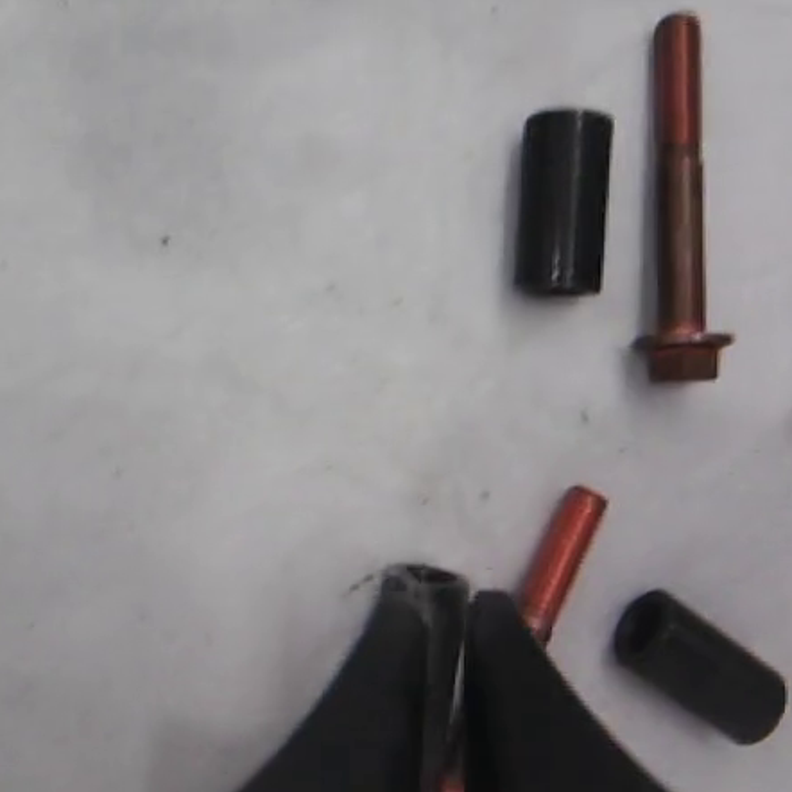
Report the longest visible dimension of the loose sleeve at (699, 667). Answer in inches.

I'd put the loose sleeve at (699, 667) at 1.6 inches.

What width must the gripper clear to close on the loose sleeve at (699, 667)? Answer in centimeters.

Approximately 1.9 centimeters.

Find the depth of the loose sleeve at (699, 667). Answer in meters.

The loose sleeve at (699, 667) sits about 0.193 meters away.

